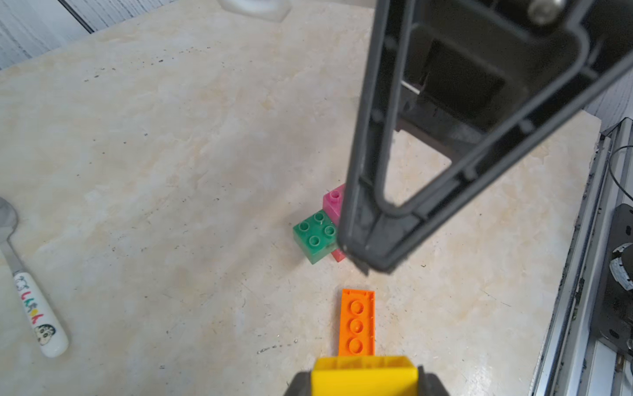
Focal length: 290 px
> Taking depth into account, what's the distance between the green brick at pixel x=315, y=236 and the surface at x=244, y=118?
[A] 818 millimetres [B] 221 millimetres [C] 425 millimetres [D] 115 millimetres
B
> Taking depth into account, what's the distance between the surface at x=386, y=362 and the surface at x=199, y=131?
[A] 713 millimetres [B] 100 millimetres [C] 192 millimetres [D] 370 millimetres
D
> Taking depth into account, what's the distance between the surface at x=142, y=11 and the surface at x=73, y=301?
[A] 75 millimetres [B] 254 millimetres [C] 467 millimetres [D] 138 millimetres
C
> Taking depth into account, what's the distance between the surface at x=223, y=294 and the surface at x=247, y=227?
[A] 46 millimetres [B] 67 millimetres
B
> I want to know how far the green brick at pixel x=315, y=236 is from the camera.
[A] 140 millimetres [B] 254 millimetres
B
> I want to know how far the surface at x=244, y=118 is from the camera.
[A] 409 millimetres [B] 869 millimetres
A
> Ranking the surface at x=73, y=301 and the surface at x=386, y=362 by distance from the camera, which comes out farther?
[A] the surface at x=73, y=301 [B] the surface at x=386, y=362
A
